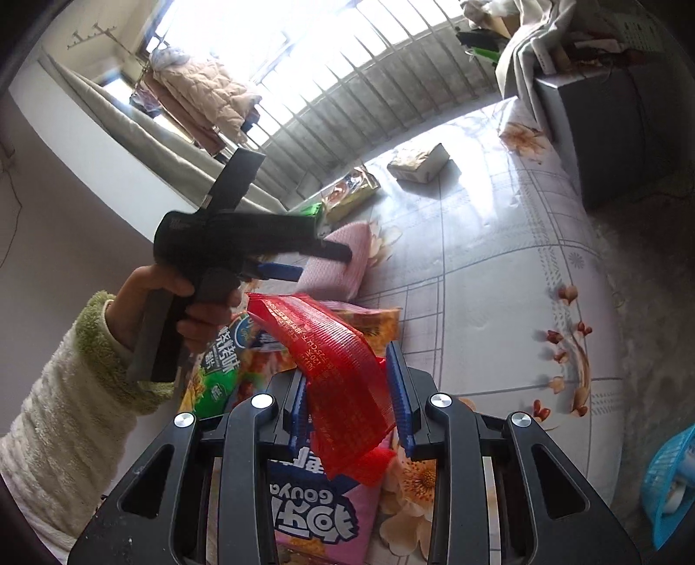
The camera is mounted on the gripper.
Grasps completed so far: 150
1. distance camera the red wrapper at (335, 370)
10.0 centimetres.
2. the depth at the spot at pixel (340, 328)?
11.9 centimetres.
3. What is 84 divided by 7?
12
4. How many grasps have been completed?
150 grasps
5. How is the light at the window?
Very bright and overexposed
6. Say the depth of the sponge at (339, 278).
26.0 centimetres.
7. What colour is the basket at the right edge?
The basket is light blue.
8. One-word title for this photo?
Grasping
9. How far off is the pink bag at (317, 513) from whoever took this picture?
13.0 centimetres.
